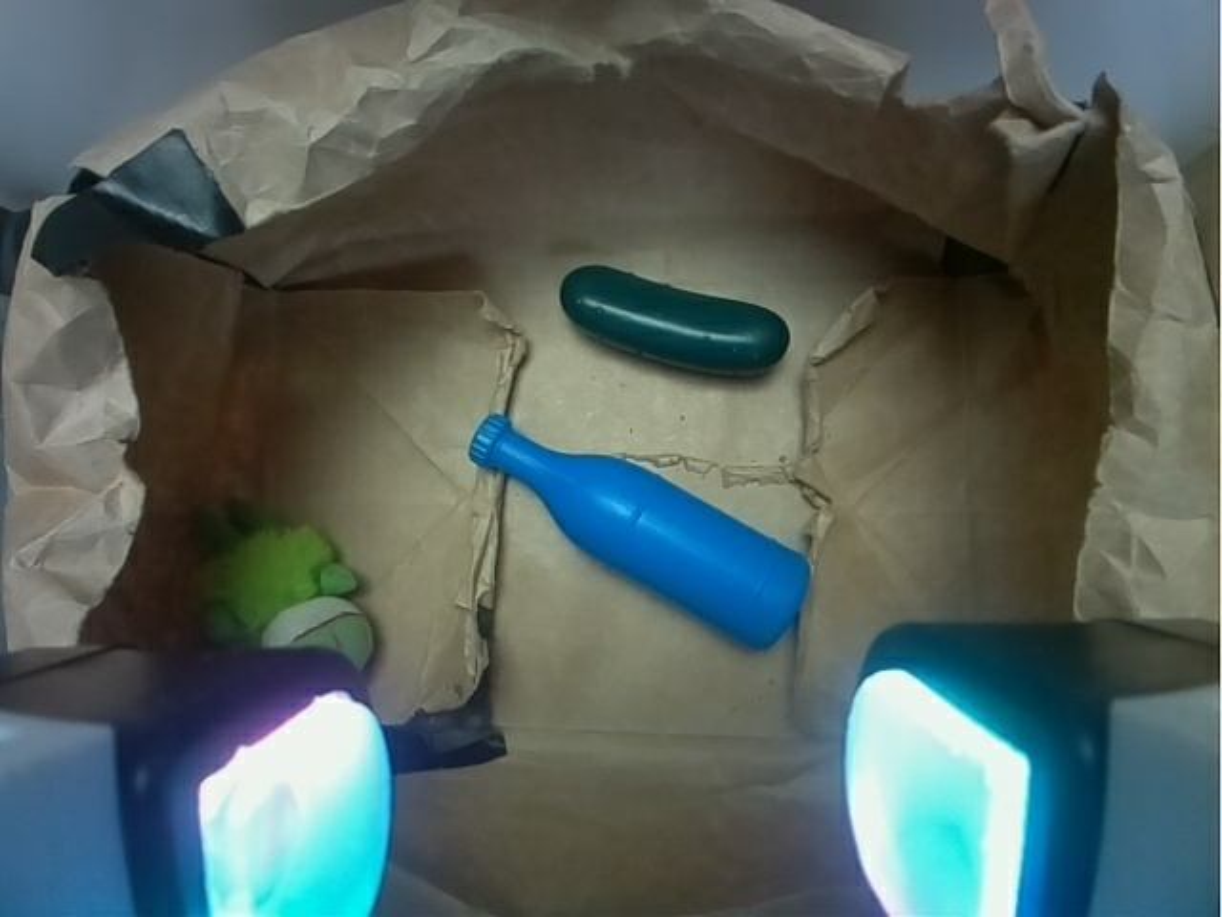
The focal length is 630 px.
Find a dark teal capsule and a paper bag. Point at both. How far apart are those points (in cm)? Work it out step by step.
Dark teal capsule: pixel (673, 321), depth ~ 19.1 cm
Paper bag: pixel (170, 440), depth ~ 18.9 cm
Gap in the image plane ~ 15.8 cm
Depth gap = 19.1 - 18.9 = 0.2 cm
Total distance = sqrt(gap in the image plane**2 + depth gap**2) = sqrt(15.8**2 + 0.2**2) = 15.8 cm
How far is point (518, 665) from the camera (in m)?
0.21
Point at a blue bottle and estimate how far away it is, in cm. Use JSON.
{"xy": [650, 537], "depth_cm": 18.3}
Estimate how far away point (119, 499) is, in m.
0.12
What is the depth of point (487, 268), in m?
0.21
